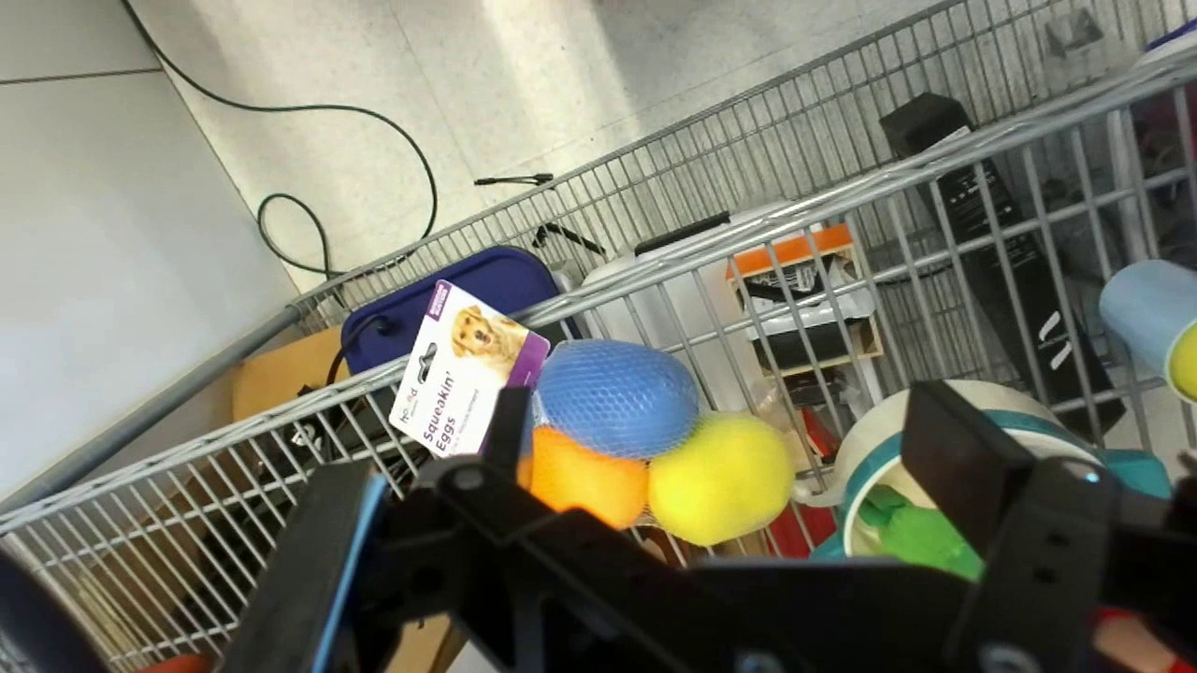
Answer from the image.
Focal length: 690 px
[request] Given the location of the orange toy seen at [596, 482], what camera-frame translation (left/right, up/down, forward/back) would bring the light-blue cup seen at [1148, 295] to it?
Options: left: 23.8 centimetres, down: 9.4 centimetres, forward: 6.2 centimetres | right: 23.8 centimetres, up: 9.4 centimetres, forward: 6.2 centimetres | right: 23.8 centimetres, down: 9.4 centimetres, forward: 6.2 centimetres | left: 23.8 centimetres, up: 9.4 centimetres, forward: 6.2 centimetres
[reply] left: 23.8 centimetres, down: 9.4 centimetres, forward: 6.2 centimetres
[request] Is the yellow toy seen at [721, 479] too wide for fingers limited to a 10 centimetres opening?
Options: Yes | No
[reply] No
[request] right or left: where does the light-blue cup have to go to get to the yellow toy seen at [721, 479]?
Options: right | left
[reply] left
[request] To get to the light-blue cup, what vertical direction in the photo does the yellow toy seen at [721, 479] need to move in?
Options: up | down
[reply] up
